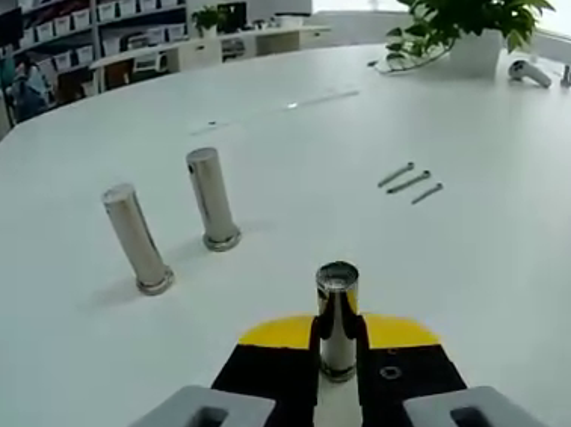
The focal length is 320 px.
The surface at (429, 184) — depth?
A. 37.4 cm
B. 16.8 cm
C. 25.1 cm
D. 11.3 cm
C
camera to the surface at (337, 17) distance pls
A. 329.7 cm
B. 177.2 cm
A
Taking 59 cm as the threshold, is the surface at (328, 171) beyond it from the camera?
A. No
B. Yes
A
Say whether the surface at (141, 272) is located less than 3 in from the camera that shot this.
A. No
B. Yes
A
